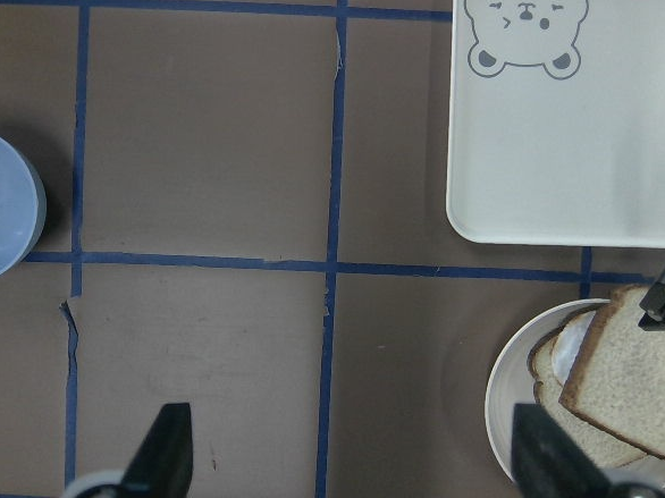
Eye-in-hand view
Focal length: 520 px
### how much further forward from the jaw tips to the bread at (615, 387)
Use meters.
Depth-wise, along the approach, the bread at (615, 387) lies in front of the fingers by 0.286 meters.

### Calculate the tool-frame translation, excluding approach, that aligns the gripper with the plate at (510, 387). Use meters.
The sideways and vertical offset from the gripper's axis to the plate at (510, 387) is 0.179 meters right and 0.129 meters down.

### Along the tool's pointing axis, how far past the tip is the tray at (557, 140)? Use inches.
Only counting the approach direction, the tray at (557, 140) is forward of the fingertip plane by 13.6 inches.

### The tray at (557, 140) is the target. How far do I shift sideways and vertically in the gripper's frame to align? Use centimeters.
To center the tray at (557, 140) on the tool axis, the gripper moves 22.3 centimeters right and 10.4 centimeters up.

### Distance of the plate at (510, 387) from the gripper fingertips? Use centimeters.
The gap from the gripper tips to the plate at (510, 387) is around 39.1 centimeters.

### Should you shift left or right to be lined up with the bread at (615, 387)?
To center on the bread at (615, 387), the arm must translate right.

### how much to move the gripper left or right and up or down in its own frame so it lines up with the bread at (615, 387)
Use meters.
The alignment correction needed for the bread at (615, 387) in gripper coordinates is 0.257 meters right and 0.113 meters down.

